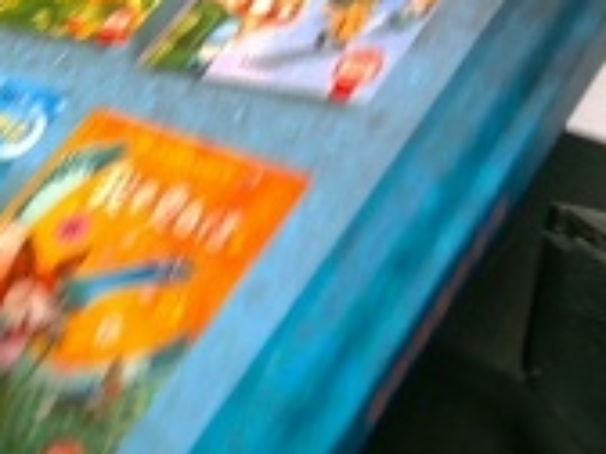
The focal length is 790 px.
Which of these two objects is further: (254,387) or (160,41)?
(160,41)

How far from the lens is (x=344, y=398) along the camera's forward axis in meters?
0.079

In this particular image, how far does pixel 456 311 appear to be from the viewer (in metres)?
0.127

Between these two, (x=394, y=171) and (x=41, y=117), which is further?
(x=41, y=117)

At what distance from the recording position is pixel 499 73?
0.097 meters

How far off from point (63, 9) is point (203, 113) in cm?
5.9

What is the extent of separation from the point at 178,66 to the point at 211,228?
0.037m

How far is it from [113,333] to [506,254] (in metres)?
0.063

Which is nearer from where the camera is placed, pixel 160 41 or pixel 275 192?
pixel 275 192

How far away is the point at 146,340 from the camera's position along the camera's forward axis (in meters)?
0.087

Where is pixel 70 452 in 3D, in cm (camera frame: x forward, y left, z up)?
(8.2, 2.5, -2.4)

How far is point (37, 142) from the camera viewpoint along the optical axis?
12.0cm

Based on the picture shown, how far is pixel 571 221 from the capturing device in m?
0.095

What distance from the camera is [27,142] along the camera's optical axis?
12.1 cm

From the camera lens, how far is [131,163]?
0.350ft

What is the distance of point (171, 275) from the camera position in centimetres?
9.2

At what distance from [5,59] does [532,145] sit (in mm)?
100

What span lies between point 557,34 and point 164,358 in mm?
60

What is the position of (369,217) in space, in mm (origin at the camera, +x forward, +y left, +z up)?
(90, -7, 1)

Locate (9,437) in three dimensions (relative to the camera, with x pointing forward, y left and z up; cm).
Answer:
(8.4, 3.3, -2.4)
